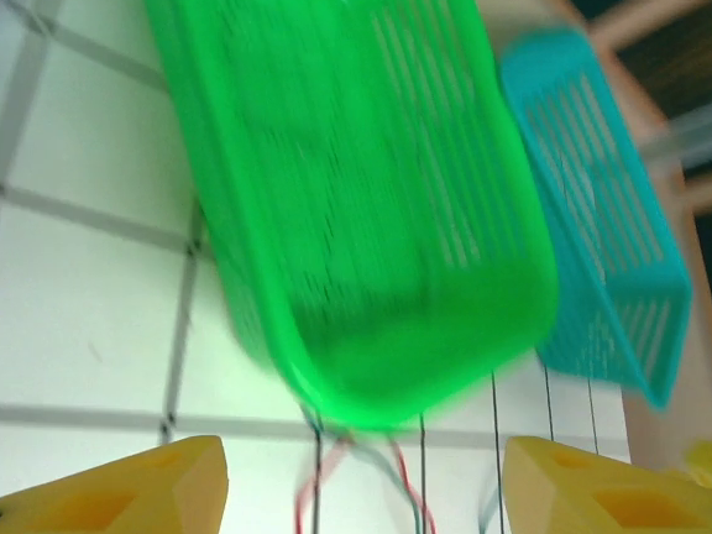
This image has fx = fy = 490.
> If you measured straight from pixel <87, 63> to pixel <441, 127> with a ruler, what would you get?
About 26.0 cm.
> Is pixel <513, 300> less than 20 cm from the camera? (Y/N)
N.
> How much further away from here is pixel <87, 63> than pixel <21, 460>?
6.5 cm behind.
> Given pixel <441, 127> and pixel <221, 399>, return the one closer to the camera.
I'd say pixel <221, 399>.
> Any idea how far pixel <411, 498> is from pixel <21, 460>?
About 24.9 cm.
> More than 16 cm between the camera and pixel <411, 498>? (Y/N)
Y.
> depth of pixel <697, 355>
The depth is 63.4 cm.
